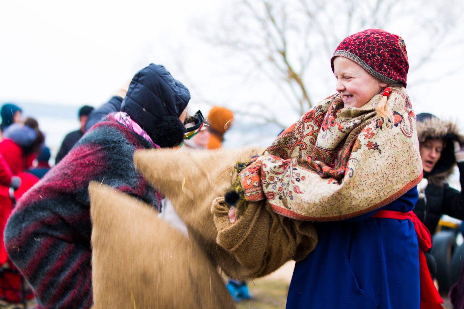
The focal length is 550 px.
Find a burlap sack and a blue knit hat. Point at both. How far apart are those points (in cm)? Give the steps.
Burlap sack: at (195, 209), depth ≈ 165.9 cm
Blue knit hat: at (21, 134), depth ≈ 340.5 cm
Offset in the image plane ≈ 123.2 cm
Depth offset = 340.5 - 165.9 = 174.6 cm
Distance = √(offset in the image plane² + depth offset²) = √(123.2² + 174.6²) = 213.7 cm
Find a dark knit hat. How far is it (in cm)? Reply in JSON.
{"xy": [377, 54], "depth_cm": 162.1}
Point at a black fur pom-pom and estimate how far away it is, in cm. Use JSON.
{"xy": [168, 132], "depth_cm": 180.7}
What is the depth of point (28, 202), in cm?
171.4
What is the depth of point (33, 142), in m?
3.456
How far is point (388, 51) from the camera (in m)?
1.624
